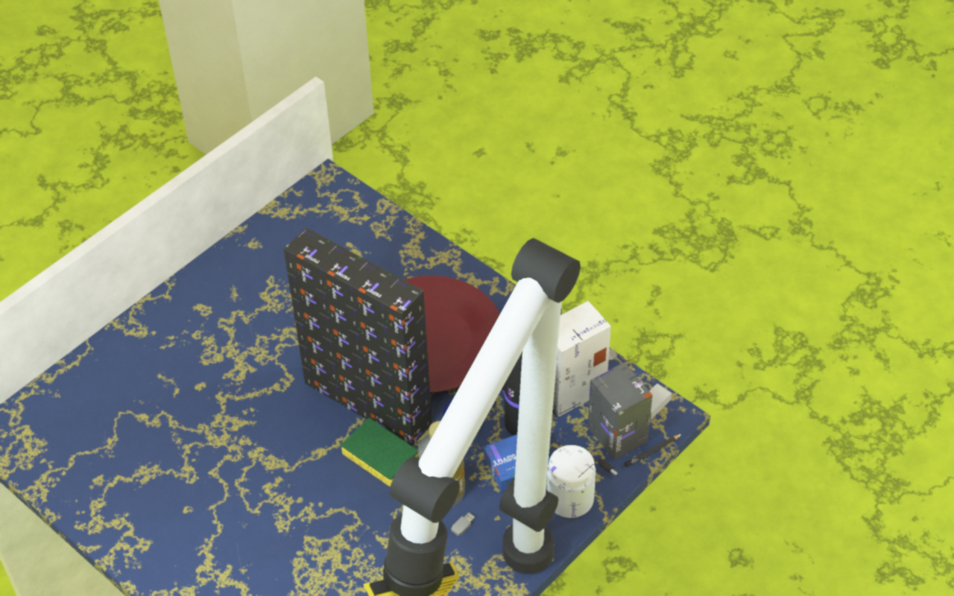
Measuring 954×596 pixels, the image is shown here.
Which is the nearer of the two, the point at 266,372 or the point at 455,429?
the point at 455,429

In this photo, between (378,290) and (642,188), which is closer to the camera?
(378,290)

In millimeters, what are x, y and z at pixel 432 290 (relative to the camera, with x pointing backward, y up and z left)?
(-2762, 12, 73)

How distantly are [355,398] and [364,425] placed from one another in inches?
1.75

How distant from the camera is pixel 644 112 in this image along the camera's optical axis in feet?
13.82

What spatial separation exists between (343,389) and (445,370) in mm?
175

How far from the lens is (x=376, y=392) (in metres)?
2.53

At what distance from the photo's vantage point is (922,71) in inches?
168.90

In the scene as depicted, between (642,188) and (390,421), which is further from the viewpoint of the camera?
(642,188)

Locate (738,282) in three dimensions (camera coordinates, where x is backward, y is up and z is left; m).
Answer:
(-3.847, 0.035, -0.600)

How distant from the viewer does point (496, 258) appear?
3.91 meters

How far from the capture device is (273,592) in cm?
241.7

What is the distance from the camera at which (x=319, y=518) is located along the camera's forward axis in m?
2.50

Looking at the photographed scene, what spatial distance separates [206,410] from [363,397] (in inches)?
10.15

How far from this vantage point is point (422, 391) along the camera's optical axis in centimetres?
251.5

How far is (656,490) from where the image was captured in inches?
137.27

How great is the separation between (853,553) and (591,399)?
1095 mm
